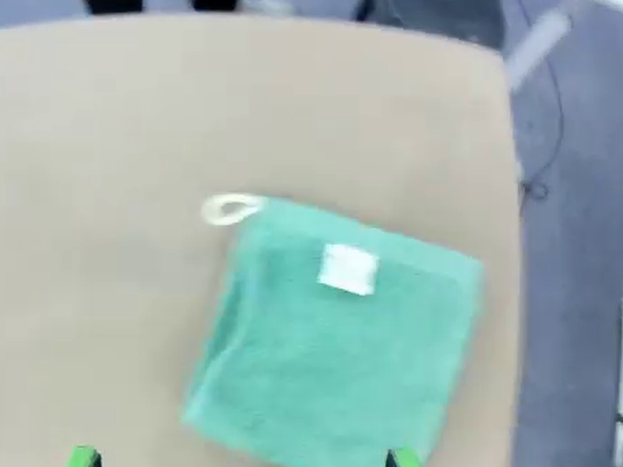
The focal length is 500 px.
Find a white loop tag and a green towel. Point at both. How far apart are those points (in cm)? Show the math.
White loop tag: at (246, 203), depth ≈ 35.7 cm
Green towel: at (318, 377), depth ≈ 31.7 cm
Gap across the image ≈ 12.9 cm
Depth gap = 35.7 - 31.7 = 4.0 cm
Total distance = sqrt(gap across the image^2 + depth gap^2) = sqrt(12.9^2 + 4.0^2) = 13.5 cm
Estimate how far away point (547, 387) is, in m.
1.218
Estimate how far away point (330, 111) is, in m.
0.363
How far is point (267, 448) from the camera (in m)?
0.306
